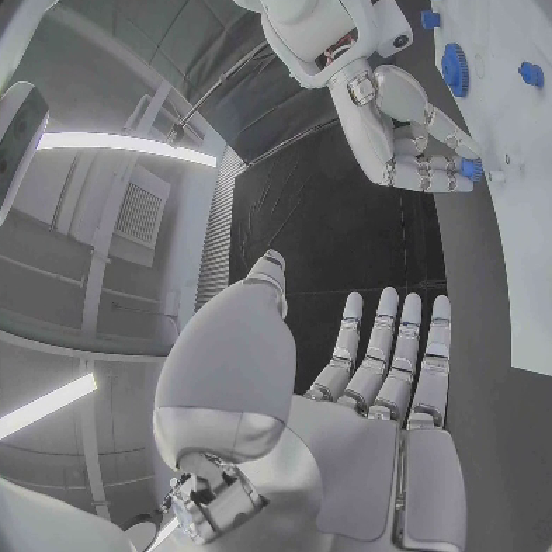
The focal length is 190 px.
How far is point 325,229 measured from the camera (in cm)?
87.2

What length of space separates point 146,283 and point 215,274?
1042 mm

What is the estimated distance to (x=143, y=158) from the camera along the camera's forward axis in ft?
5.899

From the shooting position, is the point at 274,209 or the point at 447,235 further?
the point at 274,209

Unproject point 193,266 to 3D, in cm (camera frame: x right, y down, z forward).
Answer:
(-96.4, -9.9, 212.0)

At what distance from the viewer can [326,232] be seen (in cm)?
86.4

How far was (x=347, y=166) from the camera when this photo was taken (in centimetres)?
82.1

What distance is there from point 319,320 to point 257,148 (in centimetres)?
114.4

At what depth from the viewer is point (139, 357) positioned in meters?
1.586

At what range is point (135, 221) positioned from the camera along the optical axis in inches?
72.79

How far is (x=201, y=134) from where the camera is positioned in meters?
2.248

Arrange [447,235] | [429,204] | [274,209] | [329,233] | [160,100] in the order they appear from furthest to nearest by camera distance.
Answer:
[160,100], [274,209], [329,233], [429,204], [447,235]

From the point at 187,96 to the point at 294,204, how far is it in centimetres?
89.6

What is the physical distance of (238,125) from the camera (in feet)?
3.900

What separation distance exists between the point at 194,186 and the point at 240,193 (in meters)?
1.055

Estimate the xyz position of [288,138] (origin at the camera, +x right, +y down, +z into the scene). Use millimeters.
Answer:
(74, -781, 1227)

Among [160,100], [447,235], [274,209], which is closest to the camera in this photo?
[447,235]

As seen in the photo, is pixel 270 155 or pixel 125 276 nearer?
pixel 270 155

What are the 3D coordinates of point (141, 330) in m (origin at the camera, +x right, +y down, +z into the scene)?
(-1.589, 0.485, 1.907)

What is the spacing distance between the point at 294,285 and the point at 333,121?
2.557ft

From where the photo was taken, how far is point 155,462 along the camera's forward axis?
197.8 cm

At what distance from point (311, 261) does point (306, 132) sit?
0.695 m

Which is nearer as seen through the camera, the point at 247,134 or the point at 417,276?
the point at 417,276
